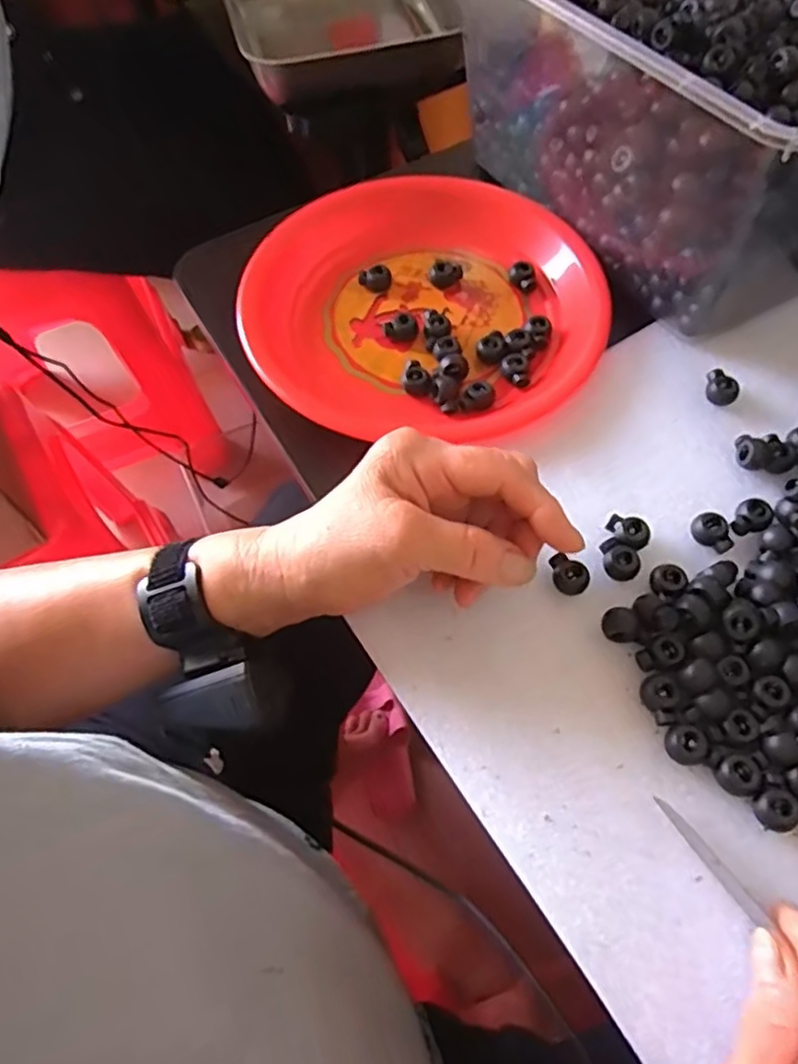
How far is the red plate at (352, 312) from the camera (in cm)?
44.6
